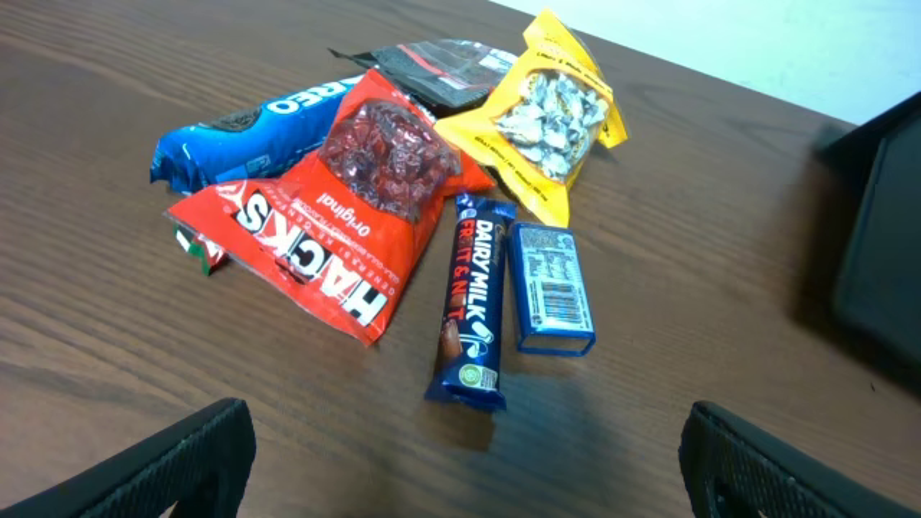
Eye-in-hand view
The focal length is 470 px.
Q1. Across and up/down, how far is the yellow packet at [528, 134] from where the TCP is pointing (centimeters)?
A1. 4.3 cm to the right, 1.0 cm up

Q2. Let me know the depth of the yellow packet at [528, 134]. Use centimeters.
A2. approx. 31.0 cm

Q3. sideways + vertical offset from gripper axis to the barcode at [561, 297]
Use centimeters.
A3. 5.3 cm to the right, 5.8 cm down

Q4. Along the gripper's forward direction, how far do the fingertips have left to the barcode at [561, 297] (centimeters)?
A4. approx. 14.8 cm

